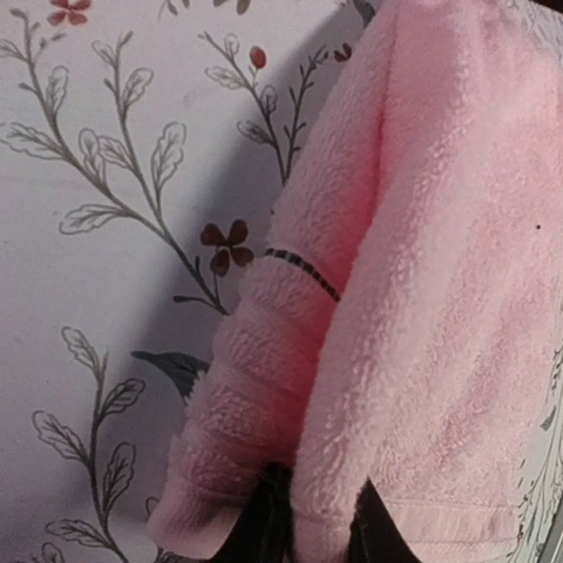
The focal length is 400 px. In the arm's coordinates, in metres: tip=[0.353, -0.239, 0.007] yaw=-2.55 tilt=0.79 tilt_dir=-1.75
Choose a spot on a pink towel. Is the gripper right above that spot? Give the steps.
Pink towel: pixel (382, 351)
Spot straight below the gripper: (294, 466)
Gap right in the image ≈ 0.000 m
Gap up in the image ≈ 0.035 m
Image right, in the arm's axes = (cos(yaw), sin(yaw)) = (cos(-2.55), sin(-2.55)) = (-0.830, -0.558)
Image up, in the arm's axes = (-sin(yaw), cos(yaw)) = (0.558, -0.830)
Move = gap right × image right + gap up × image up = 0.000 × (-0.830, -0.558) + 0.035 × (0.558, -0.830) = (0.020, -0.029) m
Goal = tip + move = (0.353, -0.239) + (0.020, -0.029) = (0.373, -0.268) m
Distance to move = √(0.020² + (-0.029)²) = 0.035 m
Lined up (within 0.02 m)? 0.035 ≥ 0.02, so no
